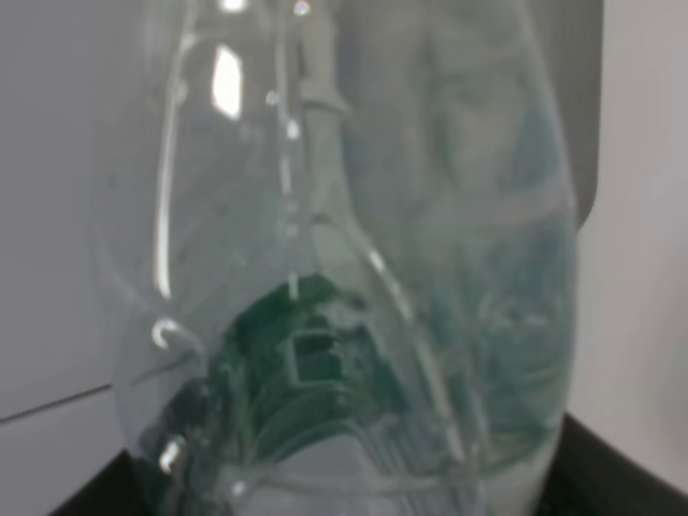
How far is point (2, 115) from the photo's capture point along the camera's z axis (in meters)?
0.237
